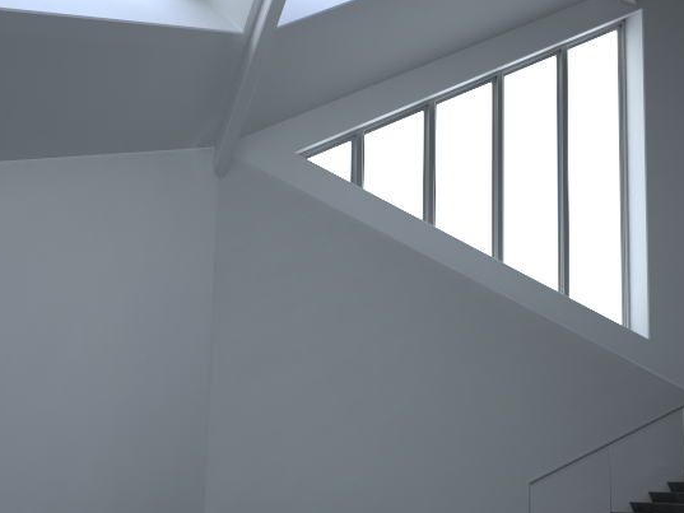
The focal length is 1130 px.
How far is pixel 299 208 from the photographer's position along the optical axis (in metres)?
17.0

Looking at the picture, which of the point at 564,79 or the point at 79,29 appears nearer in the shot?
the point at 79,29

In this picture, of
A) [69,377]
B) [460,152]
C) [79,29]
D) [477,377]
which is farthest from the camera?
[460,152]

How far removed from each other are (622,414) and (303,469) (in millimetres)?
5648

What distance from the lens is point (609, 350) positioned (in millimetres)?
18691

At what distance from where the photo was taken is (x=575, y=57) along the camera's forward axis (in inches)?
795

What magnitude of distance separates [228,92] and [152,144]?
140 cm

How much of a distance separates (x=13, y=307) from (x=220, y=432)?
4455mm

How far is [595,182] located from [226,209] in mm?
7019

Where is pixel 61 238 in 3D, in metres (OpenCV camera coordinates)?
(-3.30, -0.21, 13.22)

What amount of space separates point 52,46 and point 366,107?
22.1 ft

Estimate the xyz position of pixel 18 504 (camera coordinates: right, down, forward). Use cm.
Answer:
(-355, 273, 1221)

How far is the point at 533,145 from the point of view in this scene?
19.5 meters

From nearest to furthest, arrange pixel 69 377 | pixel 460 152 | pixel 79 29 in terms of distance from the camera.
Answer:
pixel 79 29, pixel 69 377, pixel 460 152

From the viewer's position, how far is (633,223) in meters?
19.8

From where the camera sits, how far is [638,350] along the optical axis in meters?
18.9

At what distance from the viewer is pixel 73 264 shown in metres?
13.4

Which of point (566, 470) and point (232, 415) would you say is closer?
point (232, 415)

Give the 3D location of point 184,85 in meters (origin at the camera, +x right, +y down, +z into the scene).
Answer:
(-2.04, -2.20, 14.63)

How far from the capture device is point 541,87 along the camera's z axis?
65.0 feet

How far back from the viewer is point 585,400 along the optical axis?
18.3m

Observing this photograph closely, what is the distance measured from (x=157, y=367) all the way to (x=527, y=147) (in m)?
8.03

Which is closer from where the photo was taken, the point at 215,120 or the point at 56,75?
the point at 56,75
